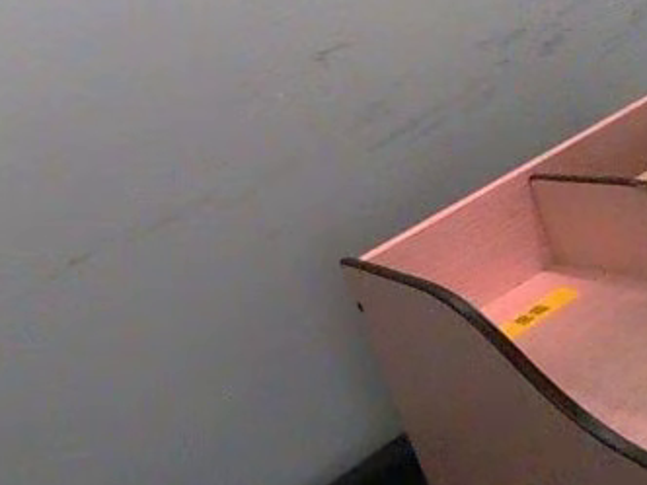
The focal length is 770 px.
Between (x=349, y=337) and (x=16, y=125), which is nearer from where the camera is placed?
(x=16, y=125)

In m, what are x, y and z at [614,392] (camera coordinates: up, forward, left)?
(-0.073, 0.394, -0.141)

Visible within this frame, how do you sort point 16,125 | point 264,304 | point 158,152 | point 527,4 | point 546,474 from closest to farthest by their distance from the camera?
point 546,474, point 16,125, point 158,152, point 264,304, point 527,4

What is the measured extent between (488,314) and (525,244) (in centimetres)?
5.0

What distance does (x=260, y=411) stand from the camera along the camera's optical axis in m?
0.51

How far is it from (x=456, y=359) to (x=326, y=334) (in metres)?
0.16

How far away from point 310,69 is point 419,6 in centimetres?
8.8

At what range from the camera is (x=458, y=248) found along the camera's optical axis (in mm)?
467

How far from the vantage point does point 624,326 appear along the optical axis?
42.8cm

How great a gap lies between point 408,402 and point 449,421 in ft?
0.12

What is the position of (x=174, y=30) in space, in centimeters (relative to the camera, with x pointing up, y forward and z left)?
(12.3, 43.5, 8.7)

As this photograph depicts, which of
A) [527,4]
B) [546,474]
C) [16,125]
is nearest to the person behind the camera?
[546,474]

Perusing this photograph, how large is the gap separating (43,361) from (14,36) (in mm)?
186

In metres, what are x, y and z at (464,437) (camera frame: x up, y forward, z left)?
(-0.099, 0.407, -0.071)

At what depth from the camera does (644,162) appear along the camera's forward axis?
51.2 cm

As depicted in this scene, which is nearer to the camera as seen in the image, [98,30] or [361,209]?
[98,30]

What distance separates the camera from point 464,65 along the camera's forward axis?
52.7cm

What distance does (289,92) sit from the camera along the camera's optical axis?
47.4 centimetres

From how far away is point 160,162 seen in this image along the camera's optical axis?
0.45 m

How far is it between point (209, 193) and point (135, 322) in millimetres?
90

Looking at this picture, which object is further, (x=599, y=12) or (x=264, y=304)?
(x=599, y=12)

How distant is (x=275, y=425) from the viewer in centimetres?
51.5

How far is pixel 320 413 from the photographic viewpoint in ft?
1.73
